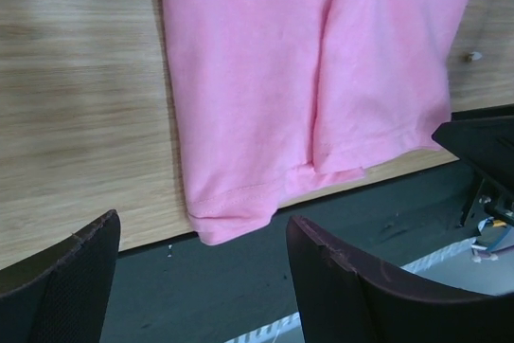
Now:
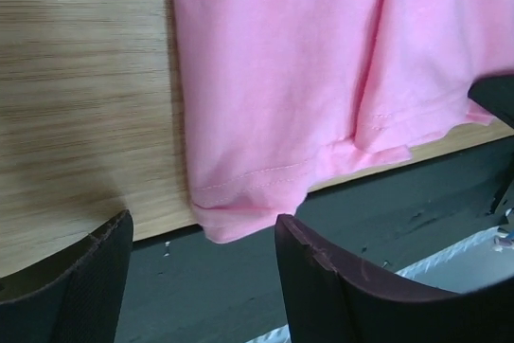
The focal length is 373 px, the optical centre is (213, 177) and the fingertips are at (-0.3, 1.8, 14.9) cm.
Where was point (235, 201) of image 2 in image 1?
[220, 212]
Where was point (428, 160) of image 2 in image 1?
[391, 179]
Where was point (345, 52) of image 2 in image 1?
[299, 99]
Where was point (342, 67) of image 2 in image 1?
[298, 110]
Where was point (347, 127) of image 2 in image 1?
[307, 154]
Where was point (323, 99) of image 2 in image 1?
[284, 134]
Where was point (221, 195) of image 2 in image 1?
[210, 208]
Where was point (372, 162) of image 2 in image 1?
[332, 181]
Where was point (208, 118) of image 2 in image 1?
[198, 151]
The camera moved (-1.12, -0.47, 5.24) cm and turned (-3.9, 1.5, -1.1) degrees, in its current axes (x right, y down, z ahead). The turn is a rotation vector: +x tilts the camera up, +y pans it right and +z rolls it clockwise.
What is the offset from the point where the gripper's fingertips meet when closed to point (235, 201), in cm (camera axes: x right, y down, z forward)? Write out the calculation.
In image 1: (220, 212)
Lens distortion: small
With the camera's turn undone = (220, 212) rotated by (3.9, -1.5, 1.1) degrees = (210, 187)
Shift in x = 210 - 235 = -25 px
Pixels from centre = 210 - 213 = -3 px
Depth = (focal length * move right - pixels from centre * move ahead) / shift = (373 * (-1.12) - (-3) * 5.24) / (-25) = (-417.76 - (-15.72)) / (-25) = -402.04 / (-25) = 16.1 cm
Right of the camera = (x - centre x) * depth / focal length = (235 - 213) * 16.1 / 373 = 0.9 cm
Down from the camera = (y - centre y) * depth / focal length = (201 - 177) * 16.1 / 373 = 1.0 cm
From the fingertips = (right, down, depth) - fingertips = (0.9, 1.0, 16.1) - (-0.3, 1.8, 14.9) = (1.2, -0.8, 1.2) cm
Would the fingertips close on that exact spot? maybe
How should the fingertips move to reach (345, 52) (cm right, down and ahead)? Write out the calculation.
In image 1: (299, 99)
Lens distortion: small
With the camera's turn undone = (299, 99) rotated by (3.9, -1.5, 1.1) degrees = (292, 74)
Shift in x = 292 - 345 = -53 px
Pixels from centre = 292 - 213 = 79 px
Depth = (focal length * move right - pixels from centre * move ahead) / shift = (373 * (-1.12) - 79 * 5.24) / (-53) = (-417.76 - 413.96) / (-53) = -831.72 / (-53) = 15.7 cm
Right of the camera = (x - centre x) * depth / focal length = (345 - 213) * 15.7 / 373 = 5.6 cm
Down from the camera = (y - centre y) * depth / focal length = (52 - 177) * 15.7 / 373 = -5.3 cm
From the fingertips = (right, down, depth) - fingertips = (5.6, -5.3, 15.7) - (-0.3, 1.8, 14.9) = (5.9, -7.1, 0.8) cm
Would the fingertips close on that exact spot? no
